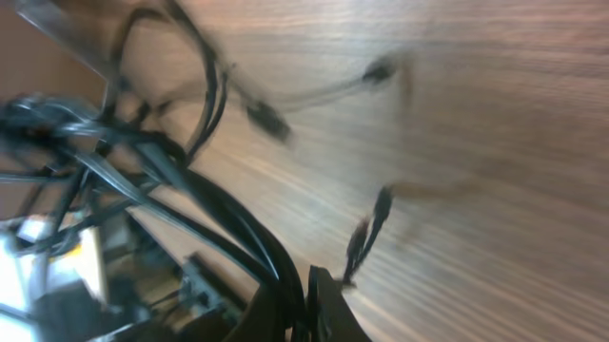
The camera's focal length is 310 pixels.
nearest pick (point 362,146, point 16,62): point 362,146
larger camera distance point 127,309 or point 437,194: point 127,309
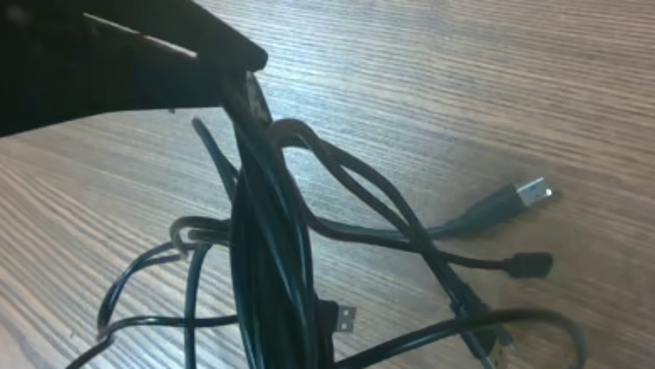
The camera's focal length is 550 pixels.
nearest pick (point 62,91, point 550,193): point 62,91
larger camera distance point 597,312 or point 218,306: point 218,306
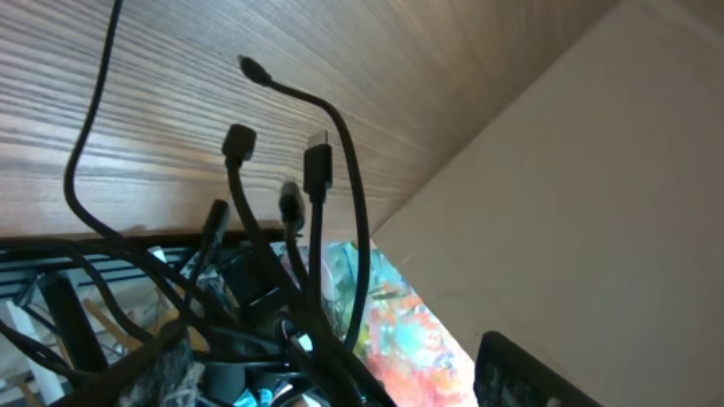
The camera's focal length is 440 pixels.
nearest pick (point 11,193, point 273,243): point 11,193
larger camera distance point 27,245 or point 401,360: point 401,360
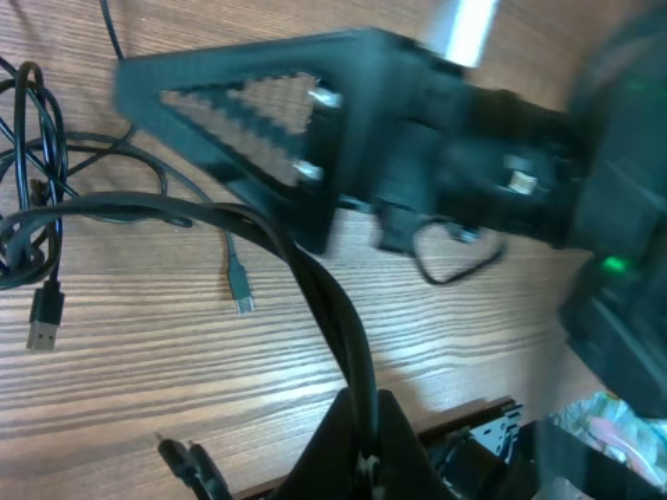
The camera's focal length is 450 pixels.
nearest pick (point 245,295, point 75,310): point 75,310
larger camera distance point 129,321 or point 25,39: point 129,321
